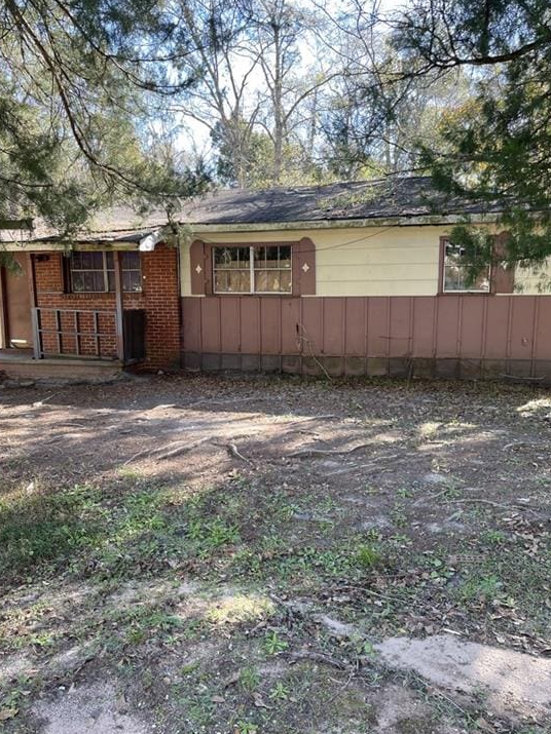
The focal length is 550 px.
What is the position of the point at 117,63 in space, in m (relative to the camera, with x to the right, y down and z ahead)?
(-1.53, -2.96, 5.44)

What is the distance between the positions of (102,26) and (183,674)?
16.8ft

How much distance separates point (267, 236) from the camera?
9802mm

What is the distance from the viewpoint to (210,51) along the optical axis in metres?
5.10

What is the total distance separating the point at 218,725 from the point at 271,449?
352cm

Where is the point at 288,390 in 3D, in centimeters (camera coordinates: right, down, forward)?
(20, 37, 870)

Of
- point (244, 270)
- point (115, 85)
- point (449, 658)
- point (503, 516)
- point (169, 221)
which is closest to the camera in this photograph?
point (449, 658)

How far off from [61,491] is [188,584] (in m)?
1.81

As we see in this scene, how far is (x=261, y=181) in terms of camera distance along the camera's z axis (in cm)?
2067

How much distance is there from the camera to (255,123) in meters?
21.3

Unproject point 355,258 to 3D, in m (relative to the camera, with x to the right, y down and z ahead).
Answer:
(1.37, -1.87, 9.49)

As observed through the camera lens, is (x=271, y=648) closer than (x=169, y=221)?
Yes

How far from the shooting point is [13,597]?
296cm

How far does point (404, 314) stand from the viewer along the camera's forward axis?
9.40 metres

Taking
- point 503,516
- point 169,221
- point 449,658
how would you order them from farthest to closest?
point 169,221 > point 503,516 > point 449,658

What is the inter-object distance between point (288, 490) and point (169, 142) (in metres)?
4.45

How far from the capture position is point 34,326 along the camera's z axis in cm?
1035

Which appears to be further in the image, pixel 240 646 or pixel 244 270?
pixel 244 270

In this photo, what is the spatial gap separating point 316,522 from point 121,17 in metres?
4.47

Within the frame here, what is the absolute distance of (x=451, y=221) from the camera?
8.52m

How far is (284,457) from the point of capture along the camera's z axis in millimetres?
5238

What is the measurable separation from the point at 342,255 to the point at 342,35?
15.7ft
